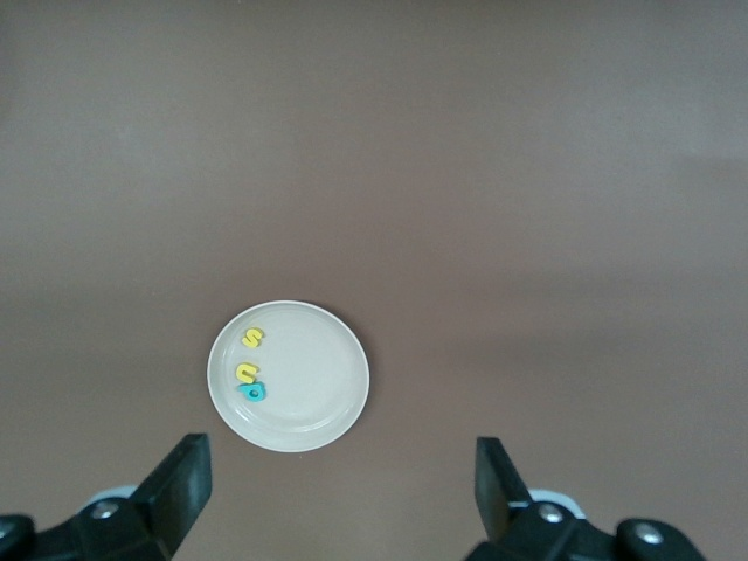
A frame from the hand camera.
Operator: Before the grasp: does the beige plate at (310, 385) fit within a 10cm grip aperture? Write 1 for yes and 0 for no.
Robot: 0
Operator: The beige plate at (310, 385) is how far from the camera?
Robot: 57.5cm
